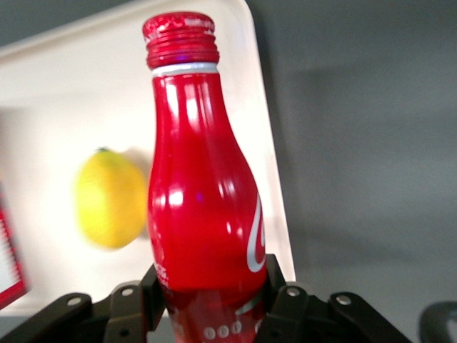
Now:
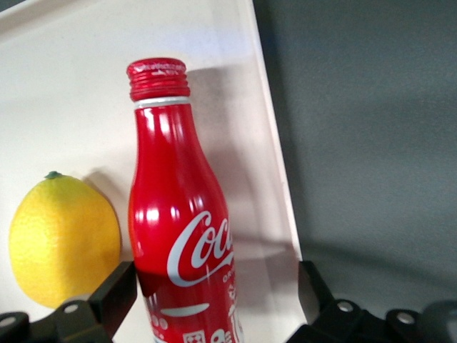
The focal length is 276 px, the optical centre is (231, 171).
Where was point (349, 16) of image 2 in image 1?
[317, 44]
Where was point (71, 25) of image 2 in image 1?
[116, 39]
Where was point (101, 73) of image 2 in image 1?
[138, 76]
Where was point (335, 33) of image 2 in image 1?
[308, 55]
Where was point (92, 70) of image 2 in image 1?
[131, 73]
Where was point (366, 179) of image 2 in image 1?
[327, 157]
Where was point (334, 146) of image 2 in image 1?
[306, 133]
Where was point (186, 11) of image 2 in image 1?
hidden
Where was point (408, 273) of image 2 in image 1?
[354, 223]
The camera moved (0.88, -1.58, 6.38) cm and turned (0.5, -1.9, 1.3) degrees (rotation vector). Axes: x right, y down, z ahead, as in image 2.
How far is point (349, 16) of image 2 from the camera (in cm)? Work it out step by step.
Same point in image 1: (317, 44)
Lens distortion: small
Without the rotation = (317, 44) rotated by (-0.5, 1.9, -1.3) degrees = (324, 44)
Disparity in y = 44 − 16 = 28 px
Pixels from centre = 44 − 171 = -127 px
Depth = (focal length × move down − pixels from centre × move ahead) / disparity = (276 × (-1.58) − (-127) × 6.38) / 28 = (-436.08 − (-810.26)) / 28 = 374.18 / 28 = 13.4 cm
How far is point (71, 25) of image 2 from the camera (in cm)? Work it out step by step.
Same point in image 1: (116, 39)
Lens distortion: small
Without the rotation = (116, 39) rotated by (-0.5, 1.9, -1.3) degrees = (124, 46)
Disparity in x = 124 − 71 = 53 px
Pixels from centre = 124 − 231 = -107 px
Depth = (focal length × move right − pixels from centre × move ahead) / disparity = (276 × 0.88 − (-107) × 6.38) / 53 = (242.88 − (-682.66)) / 53 = 925.54 / 53 = 17.5 cm
